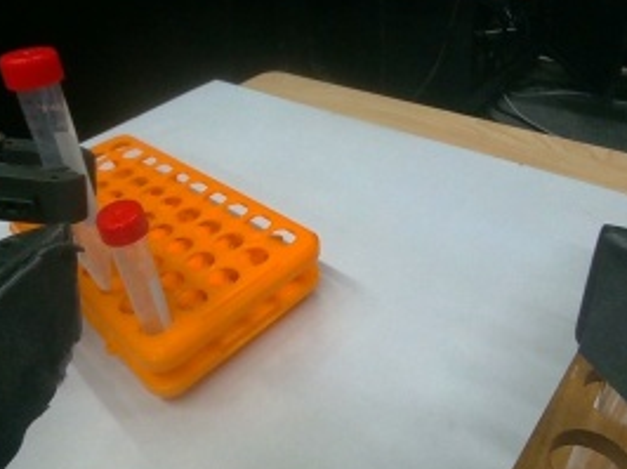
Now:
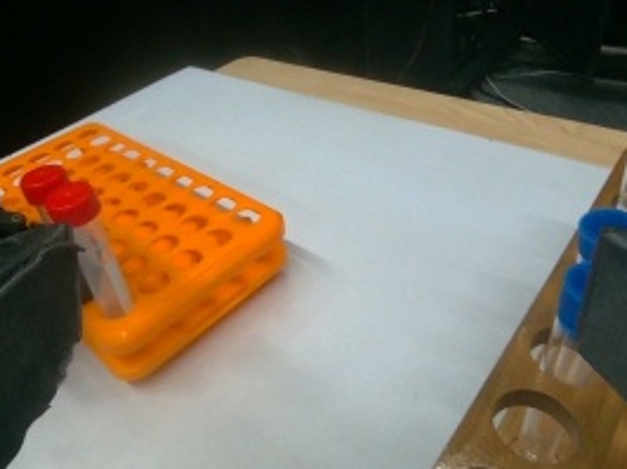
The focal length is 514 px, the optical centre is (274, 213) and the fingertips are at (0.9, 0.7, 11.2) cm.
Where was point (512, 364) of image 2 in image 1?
[566, 402]
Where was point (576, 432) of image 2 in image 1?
out of view
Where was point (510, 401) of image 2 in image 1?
[565, 441]
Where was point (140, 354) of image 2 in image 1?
[176, 372]
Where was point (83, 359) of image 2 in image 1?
[115, 372]
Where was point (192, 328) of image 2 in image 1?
[227, 346]
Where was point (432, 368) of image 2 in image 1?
[467, 396]
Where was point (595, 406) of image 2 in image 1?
out of view
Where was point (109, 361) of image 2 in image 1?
[144, 377]
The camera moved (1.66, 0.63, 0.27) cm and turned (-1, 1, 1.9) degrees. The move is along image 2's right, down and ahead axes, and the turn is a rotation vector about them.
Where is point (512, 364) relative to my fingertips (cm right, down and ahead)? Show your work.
Match in image 1: (566, 402)
Lens distortion: small
Without the rotation = (566, 402) rotated by (1, -1, -1.9) degrees = (558, 381)
Disparity in x = 558 - 512 = 46 px
Pixels from centre = 558 - 274 = 284 px
Depth = (focal length * move right - pixels from centre * move ahead) / disparity = (514 * 1.66 - 284 * 0.27) / 46 = (853.24 - 76.68) / 46 = 776.56 / 46 = 16.9 cm
Right of the camera = (x - centre x) * depth / focal length = (512 - 274) * 16.9 / 514 = 7.8 cm
Down from the camera = (y - centre y) * depth / focal length = (364 - 213) * 16.9 / 514 = 5.0 cm
From the fingertips = (right, down, depth) - fingertips = (7.8, 5.0, 16.9) - (0.9, 0.7, 11.2) = (6.9, 4.3, 5.7) cm
Between the fingers? no
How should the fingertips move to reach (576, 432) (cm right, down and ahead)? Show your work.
Match in image 1: out of view, so can't triangulate
Depth ~ 14.1 cm
Right of the camera = (x - centre x) * depth / focal length = (576 - 274) * 14.1 / 514 = 8.3 cm
Down from the camera = (y - centre y) * depth / focal length = (432 - 213) * 14.1 / 514 = 6.0 cm
From the fingertips = (right, down, depth) - fingertips = (8.3, 6.0, 14.1) - (0.9, 0.7, 11.2) = (7.4, 5.3, 2.9) cm
Between the fingers? no
